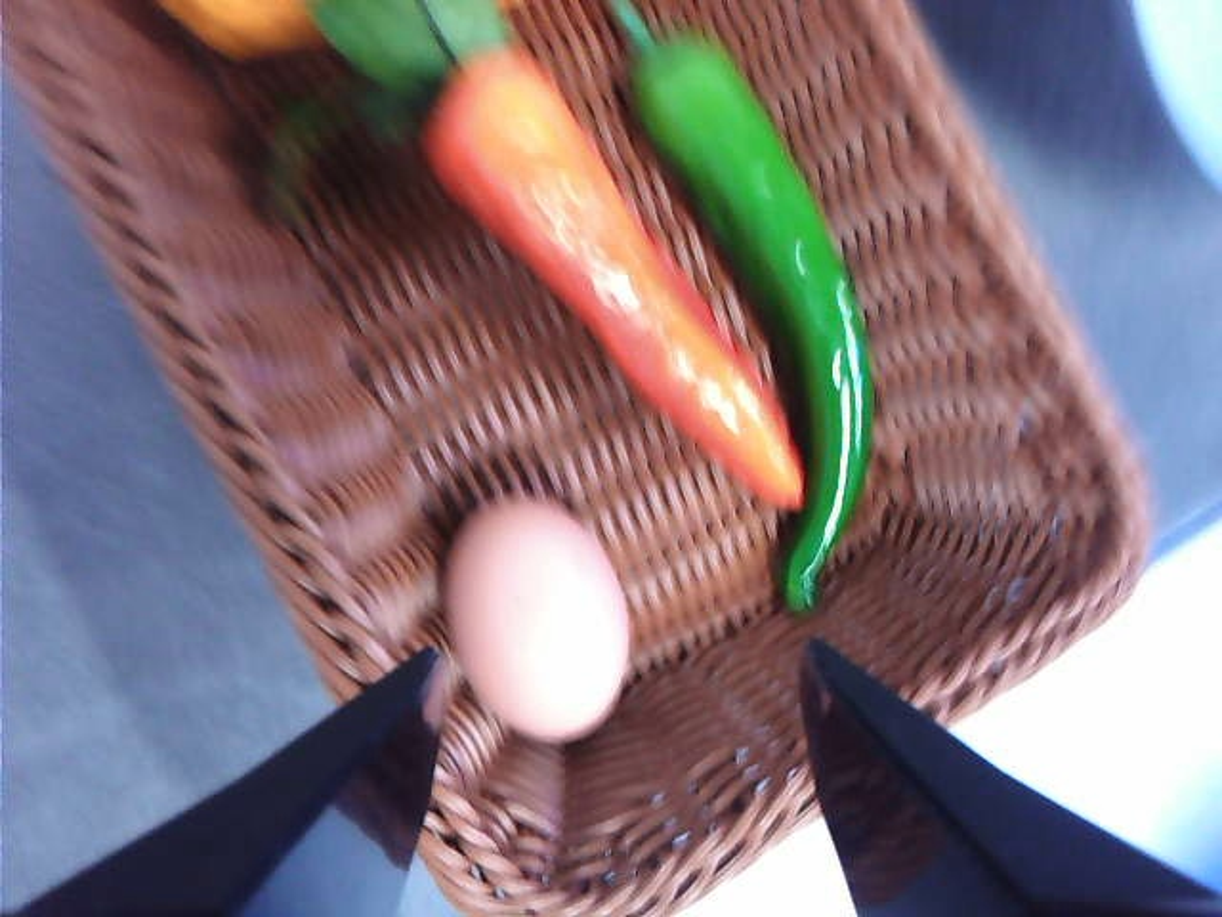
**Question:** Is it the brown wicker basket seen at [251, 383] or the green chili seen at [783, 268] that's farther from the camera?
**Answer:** The green chili

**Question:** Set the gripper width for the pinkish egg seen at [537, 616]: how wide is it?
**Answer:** 4 centimetres

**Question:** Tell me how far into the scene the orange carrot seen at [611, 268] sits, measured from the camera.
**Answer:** 23 centimetres

